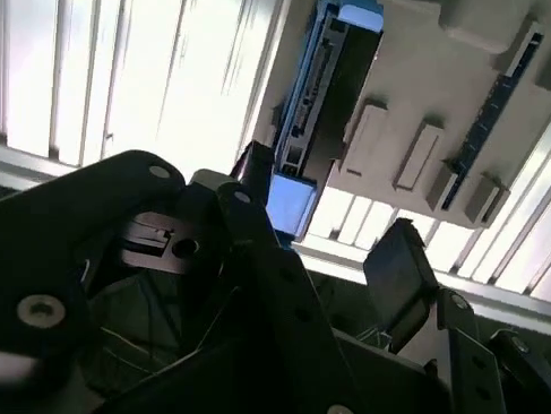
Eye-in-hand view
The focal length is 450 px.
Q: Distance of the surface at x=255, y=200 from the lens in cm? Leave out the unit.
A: 12.0
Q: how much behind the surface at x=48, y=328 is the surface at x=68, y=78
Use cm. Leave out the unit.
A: 27.8
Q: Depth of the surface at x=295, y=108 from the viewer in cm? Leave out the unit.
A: 19.0
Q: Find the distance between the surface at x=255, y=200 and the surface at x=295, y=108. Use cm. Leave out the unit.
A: 8.2
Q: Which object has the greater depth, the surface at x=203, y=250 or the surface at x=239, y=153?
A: surface at x=239, y=153
